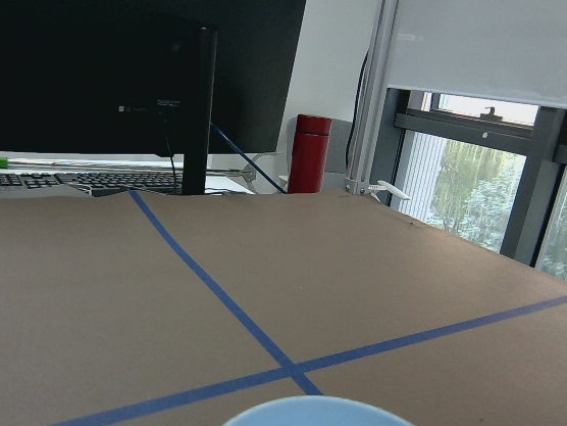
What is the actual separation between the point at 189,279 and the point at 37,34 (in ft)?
1.38

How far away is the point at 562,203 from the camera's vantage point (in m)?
1.88

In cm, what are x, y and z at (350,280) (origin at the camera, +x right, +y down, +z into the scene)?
(6.5, 6.6, 46.2)

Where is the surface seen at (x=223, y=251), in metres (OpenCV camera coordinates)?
(-0.062, 0.040, 0.486)

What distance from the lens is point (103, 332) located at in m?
0.32

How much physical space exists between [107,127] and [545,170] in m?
1.71

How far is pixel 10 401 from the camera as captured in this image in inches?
9.63

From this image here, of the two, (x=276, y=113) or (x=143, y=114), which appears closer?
(x=143, y=114)

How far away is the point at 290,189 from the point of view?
865 mm

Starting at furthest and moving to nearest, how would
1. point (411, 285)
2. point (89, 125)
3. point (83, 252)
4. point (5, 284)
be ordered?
1. point (89, 125)
2. point (411, 285)
3. point (83, 252)
4. point (5, 284)

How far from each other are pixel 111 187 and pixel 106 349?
68.9 centimetres

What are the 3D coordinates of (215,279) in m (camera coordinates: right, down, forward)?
(-0.061, 0.059, 0.421)

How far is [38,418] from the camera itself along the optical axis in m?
0.24

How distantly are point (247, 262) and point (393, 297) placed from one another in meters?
0.14

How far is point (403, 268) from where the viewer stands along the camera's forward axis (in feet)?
1.69

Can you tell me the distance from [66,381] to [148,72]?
55.0cm

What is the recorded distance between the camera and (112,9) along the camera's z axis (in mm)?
648

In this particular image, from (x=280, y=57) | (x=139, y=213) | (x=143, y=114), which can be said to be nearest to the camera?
(x=139, y=213)

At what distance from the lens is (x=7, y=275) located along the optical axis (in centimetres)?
37.1

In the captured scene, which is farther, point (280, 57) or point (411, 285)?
point (280, 57)

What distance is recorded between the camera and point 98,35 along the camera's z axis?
2.125 feet

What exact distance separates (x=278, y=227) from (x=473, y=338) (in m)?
0.27

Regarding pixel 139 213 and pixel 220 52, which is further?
pixel 220 52
